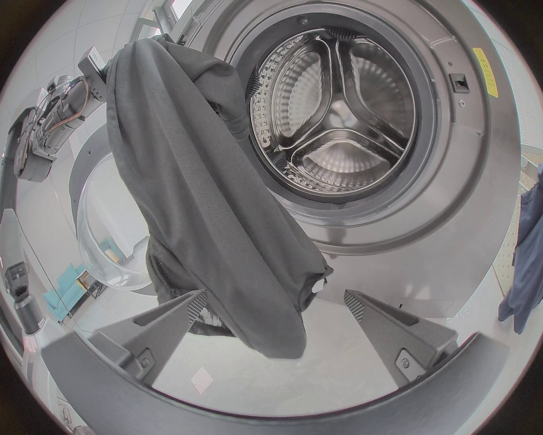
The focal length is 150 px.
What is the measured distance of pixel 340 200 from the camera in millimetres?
263

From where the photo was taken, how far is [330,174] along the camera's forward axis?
462 millimetres

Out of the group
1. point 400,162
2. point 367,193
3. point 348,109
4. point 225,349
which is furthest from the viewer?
point 225,349

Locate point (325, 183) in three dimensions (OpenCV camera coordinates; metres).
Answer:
(0.183, -0.115, 0.478)

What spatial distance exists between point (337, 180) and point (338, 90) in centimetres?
27.3

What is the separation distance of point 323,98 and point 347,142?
0.482ft

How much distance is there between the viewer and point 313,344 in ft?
0.999

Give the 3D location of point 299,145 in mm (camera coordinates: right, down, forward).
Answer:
(98, -252, 482)

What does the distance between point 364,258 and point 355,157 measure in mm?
320

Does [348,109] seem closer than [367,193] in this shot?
No

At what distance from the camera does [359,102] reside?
0.950 feet

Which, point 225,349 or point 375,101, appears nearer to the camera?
point 375,101

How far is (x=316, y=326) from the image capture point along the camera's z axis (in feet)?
1.136

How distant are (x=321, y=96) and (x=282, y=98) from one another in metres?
0.135

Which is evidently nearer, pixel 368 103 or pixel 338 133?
pixel 368 103

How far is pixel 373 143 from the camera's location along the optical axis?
338mm

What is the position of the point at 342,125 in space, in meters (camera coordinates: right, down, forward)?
(0.203, -0.265, 0.356)

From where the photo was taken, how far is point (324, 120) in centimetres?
37.4

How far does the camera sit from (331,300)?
1.220 feet

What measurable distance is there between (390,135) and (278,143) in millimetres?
372

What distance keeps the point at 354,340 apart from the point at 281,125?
2.258 ft

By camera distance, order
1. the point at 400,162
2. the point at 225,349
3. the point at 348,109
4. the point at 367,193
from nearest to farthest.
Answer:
the point at 400,162, the point at 367,193, the point at 348,109, the point at 225,349

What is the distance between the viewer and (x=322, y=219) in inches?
9.51
